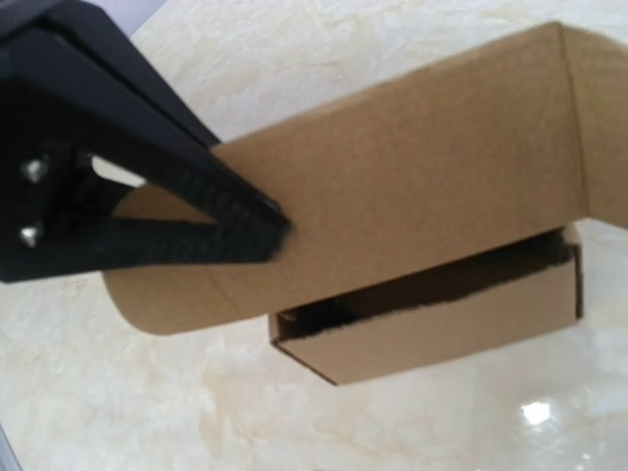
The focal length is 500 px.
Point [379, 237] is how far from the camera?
It's about 5.2 in away.
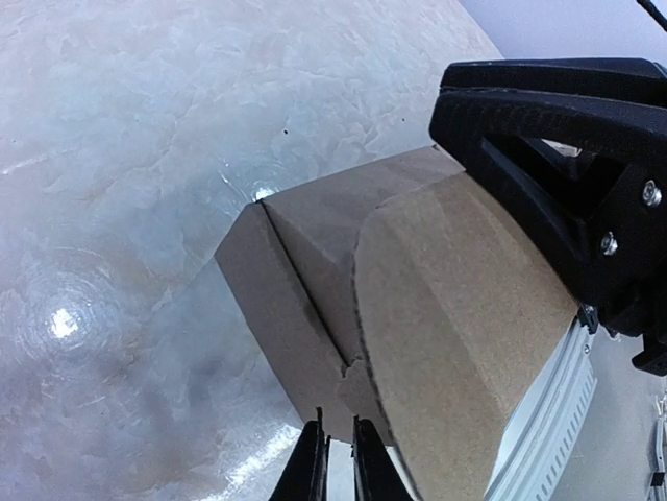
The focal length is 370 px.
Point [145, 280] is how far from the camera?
It's about 6.0 in away.
